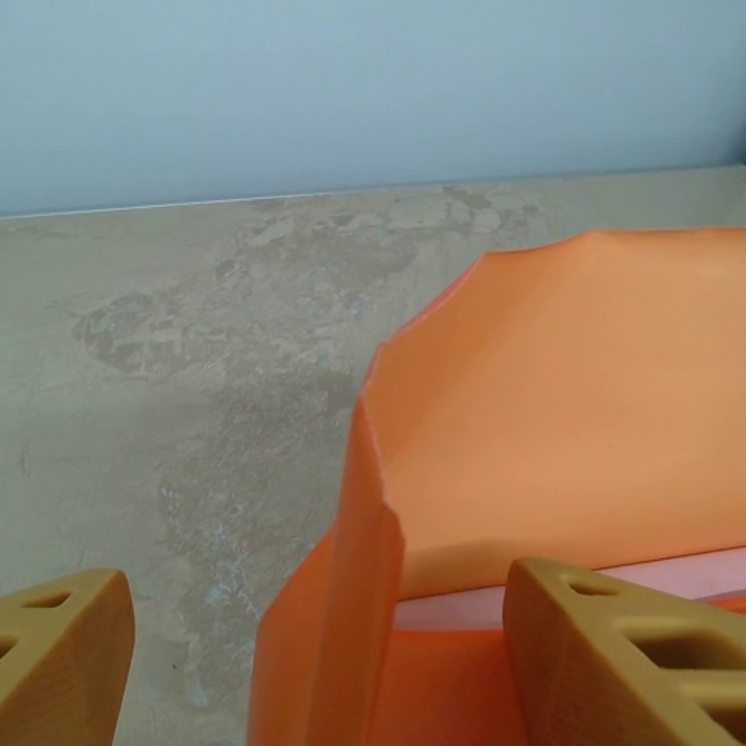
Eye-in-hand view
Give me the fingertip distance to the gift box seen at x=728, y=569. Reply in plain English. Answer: Straight-line range from the fingertips to the gift box seen at x=728, y=569: 0.08 m.
